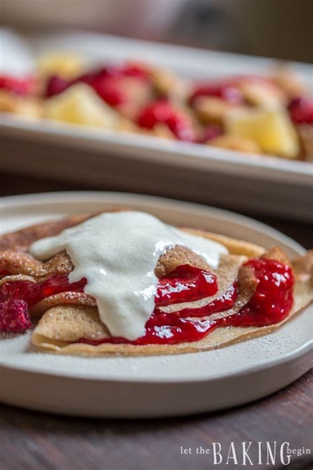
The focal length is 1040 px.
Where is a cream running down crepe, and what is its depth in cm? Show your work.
Position in the image: (123, 262)
Edge pixels: (37, 258), (218, 262)
Size in pixels = sqrt((218 - 37)**2 + (262 - 258)**2) = 181 px
Actual size ~ 8.5 cm
Depth = focal length * actual size / size in pixels = 1040 * 8.5 / 181 = 48.8 cm
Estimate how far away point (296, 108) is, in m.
0.864
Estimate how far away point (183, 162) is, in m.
0.688
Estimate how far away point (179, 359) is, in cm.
46.1
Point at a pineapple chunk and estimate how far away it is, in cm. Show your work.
Position in the image: (80, 108)
Edge pixels: (45, 101), (118, 116)
Size in pixels = sqrt((118 - 45)**2 + (116 - 101)**2) = 75 px
Actual size ~ 5.6 cm
Depth = focal length * actual size / size in pixels = 1040 * 5.6 / 75 = 77.7 cm
